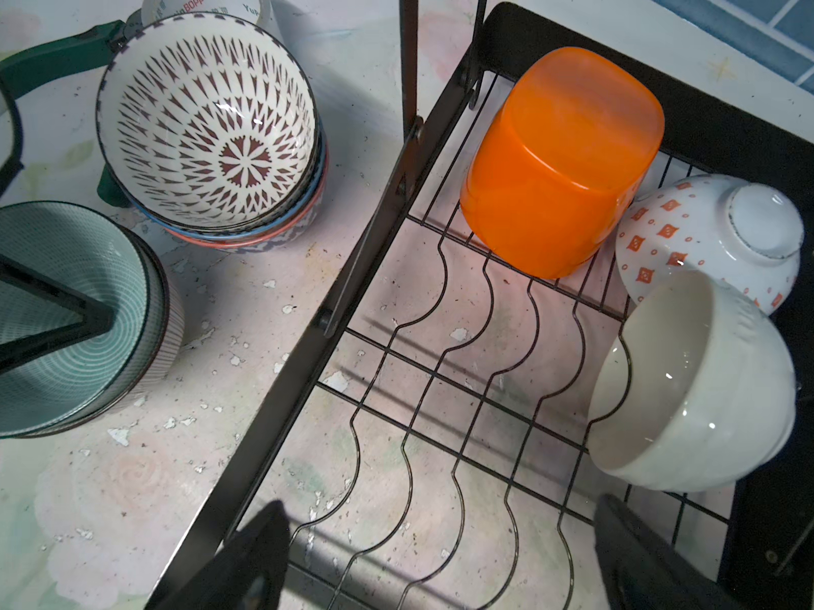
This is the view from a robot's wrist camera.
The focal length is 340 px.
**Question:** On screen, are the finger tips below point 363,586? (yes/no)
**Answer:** No

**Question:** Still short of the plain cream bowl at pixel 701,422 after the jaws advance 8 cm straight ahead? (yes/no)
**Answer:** No

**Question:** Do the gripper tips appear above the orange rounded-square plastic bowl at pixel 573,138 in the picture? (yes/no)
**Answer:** No

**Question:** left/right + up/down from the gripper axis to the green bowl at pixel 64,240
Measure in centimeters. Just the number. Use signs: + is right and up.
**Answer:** -20.6, 3.8

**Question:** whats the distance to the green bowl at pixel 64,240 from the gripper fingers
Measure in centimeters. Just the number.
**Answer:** 24.7

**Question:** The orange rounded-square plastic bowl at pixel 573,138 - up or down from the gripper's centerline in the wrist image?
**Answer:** up

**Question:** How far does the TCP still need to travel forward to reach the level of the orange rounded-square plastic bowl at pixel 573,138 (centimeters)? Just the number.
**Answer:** 14.3

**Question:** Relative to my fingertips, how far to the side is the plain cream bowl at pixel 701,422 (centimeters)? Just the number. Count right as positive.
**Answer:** 11.0

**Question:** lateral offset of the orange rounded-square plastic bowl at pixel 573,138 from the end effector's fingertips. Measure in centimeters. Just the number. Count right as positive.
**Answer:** 7.5

